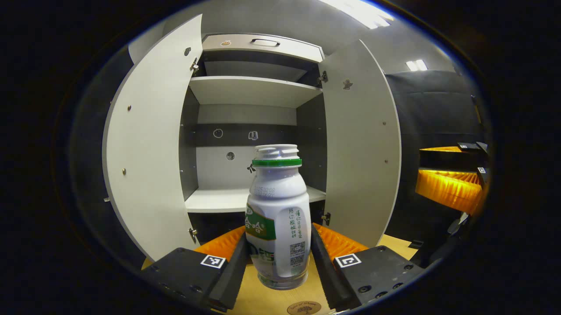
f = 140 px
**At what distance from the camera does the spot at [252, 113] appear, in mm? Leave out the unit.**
616

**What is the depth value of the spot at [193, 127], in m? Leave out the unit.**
0.480

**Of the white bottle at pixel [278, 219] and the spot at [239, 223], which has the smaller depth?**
white bottle at pixel [278, 219]

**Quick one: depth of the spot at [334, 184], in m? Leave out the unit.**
0.428

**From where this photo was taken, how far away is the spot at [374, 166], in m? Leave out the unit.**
0.283

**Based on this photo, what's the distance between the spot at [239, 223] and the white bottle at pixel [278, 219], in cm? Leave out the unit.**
61.1

